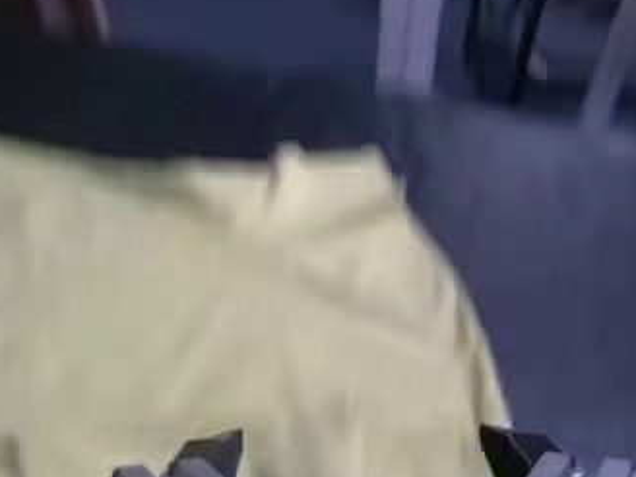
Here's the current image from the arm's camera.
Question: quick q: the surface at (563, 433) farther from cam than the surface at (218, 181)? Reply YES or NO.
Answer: NO

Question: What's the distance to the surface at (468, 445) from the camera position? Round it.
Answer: 0.36 metres

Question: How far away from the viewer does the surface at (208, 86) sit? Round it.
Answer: 0.77 metres

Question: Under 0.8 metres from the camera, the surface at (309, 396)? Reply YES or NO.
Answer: YES

